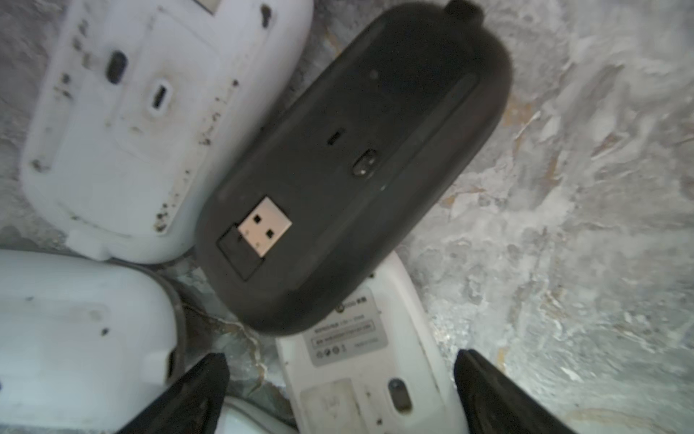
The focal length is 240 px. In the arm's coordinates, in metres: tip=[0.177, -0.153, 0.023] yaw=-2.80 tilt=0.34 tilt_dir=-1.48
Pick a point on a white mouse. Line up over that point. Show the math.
White mouse: at (368, 376)
Where the gripper would land: (341, 359)
Error right in the picture ≈ 0.007 m
Error up in the picture ≈ 0.004 m
Picture right, in the arm's axes = (cos(yaw), sin(yaw)) = (cos(-2.80), sin(-2.80)) = (-0.942, -0.335)
Picture up, in the arm's axes = (-sin(yaw), cos(yaw)) = (0.335, -0.942)
Move = error right * picture right + error up * picture up = 0.007 * (-0.942, -0.335) + 0.004 * (0.335, -0.942) = (-0.005, -0.006) m
New position = tip + move = (0.177, -0.153) + (-0.005, -0.006) = (0.172, -0.159) m
Length of the move = sqrt((-0.005)^2 + (-0.006)^2) = 0.008 m
Lined up already (within 0.02 m)? 0.008 < 0.02, so yes
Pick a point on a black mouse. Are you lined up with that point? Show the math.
Black mouse: at (356, 169)
Where the gripper would land: (341, 359)
Error right in the picture ≈ 0.003 m
Error up in the picture ≈ 0.067 m
Picture right, in the arm's axes = (cos(yaw), sin(yaw)) = (cos(-2.80), sin(-2.80)) = (-0.942, -0.335)
Picture up, in the arm's axes = (-sin(yaw), cos(yaw)) = (0.335, -0.942)
Move = error right * picture right + error up * picture up = 0.003 * (-0.942, -0.335) + 0.067 * (0.335, -0.942) = (0.020, -0.064) m
New position = tip + move = (0.177, -0.153) + (0.020, -0.064) = (0.197, -0.217) m
Length of the move = sqrt(0.020^2 + (-0.064)^2) = 0.067 m
Lined up (within 0.02 m)? 0.067 >= 0.02, so no
